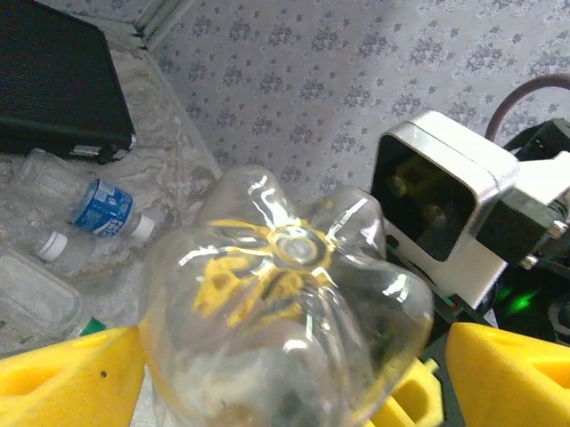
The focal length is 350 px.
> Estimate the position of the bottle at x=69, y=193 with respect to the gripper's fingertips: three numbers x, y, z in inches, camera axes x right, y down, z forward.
[-9.8, -2.3, 11.8]
